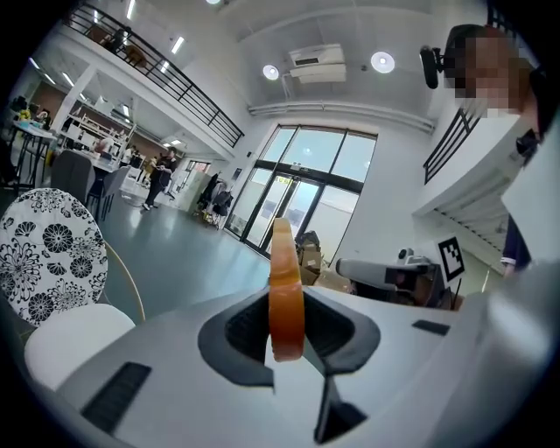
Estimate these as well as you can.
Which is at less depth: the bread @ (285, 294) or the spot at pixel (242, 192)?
The bread @ (285, 294).

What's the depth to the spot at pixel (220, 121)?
3.53 m.

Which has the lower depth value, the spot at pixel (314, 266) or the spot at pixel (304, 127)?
The spot at pixel (314, 266).

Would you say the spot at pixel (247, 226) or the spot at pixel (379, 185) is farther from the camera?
The spot at pixel (247, 226).

